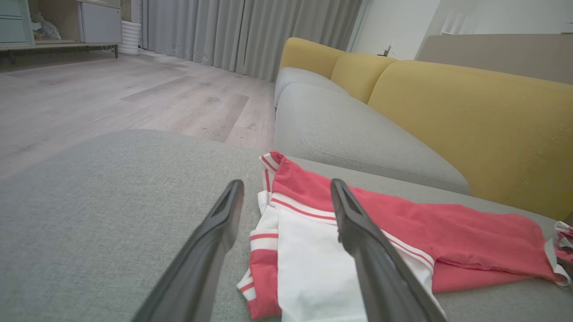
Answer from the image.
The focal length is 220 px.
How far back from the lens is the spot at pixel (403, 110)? about 112.3 cm
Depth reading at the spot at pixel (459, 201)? about 38.7 cm
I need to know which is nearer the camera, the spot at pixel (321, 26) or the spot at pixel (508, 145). the spot at pixel (508, 145)
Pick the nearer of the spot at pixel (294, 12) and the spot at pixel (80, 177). the spot at pixel (80, 177)
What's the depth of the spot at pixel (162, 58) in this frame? about 285.9 cm
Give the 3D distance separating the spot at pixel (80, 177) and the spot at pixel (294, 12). about 358.0 cm
